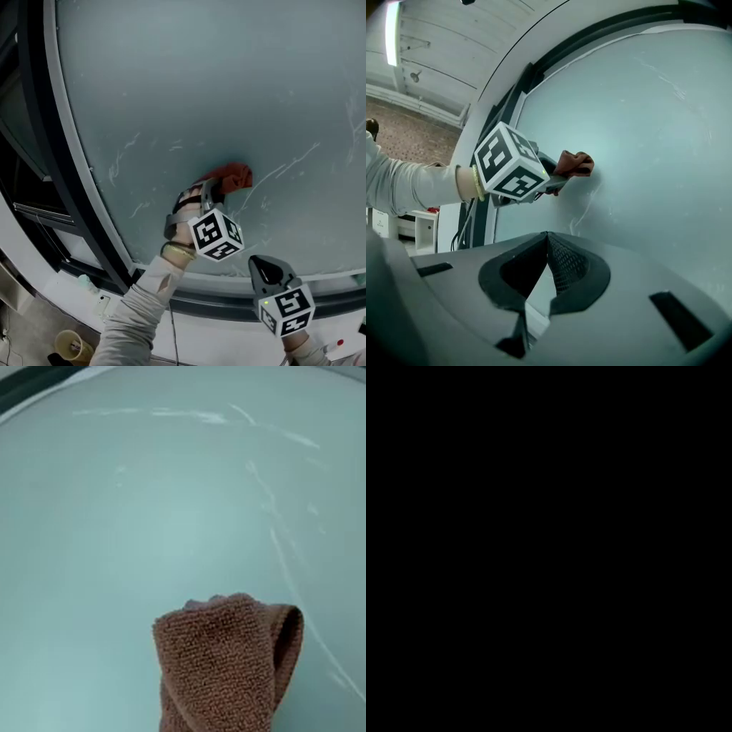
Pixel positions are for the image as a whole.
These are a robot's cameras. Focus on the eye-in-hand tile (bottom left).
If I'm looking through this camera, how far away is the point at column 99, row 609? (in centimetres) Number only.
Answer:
14.9
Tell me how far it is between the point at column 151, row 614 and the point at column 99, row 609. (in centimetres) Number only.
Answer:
3.6
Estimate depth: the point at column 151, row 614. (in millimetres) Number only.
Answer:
142
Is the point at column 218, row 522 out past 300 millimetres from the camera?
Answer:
No
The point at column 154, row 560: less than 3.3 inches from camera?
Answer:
No
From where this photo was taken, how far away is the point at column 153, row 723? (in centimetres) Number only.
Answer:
9.9
